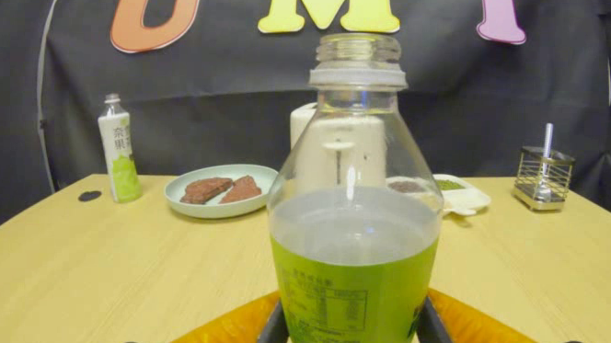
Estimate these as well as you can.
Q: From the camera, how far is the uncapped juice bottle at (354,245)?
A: 3.1 inches
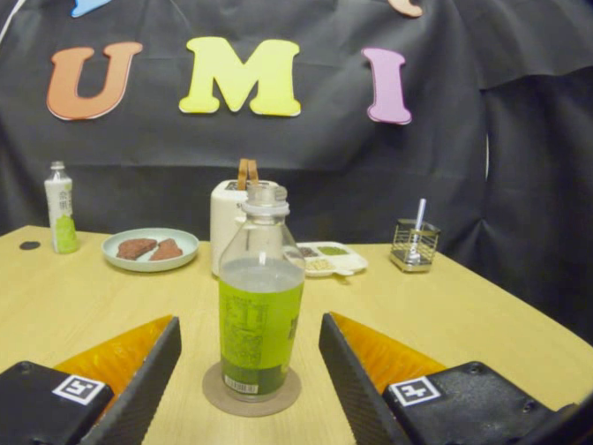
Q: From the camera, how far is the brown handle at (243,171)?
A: 18.8 inches
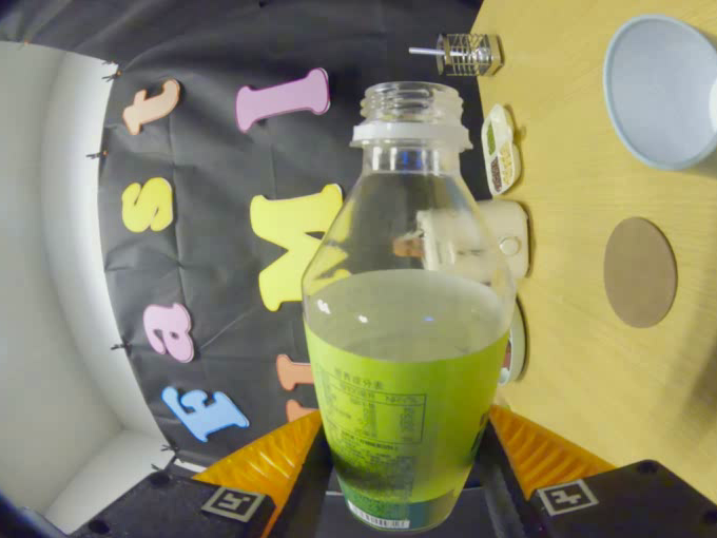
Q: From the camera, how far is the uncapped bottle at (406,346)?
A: 2.7 inches
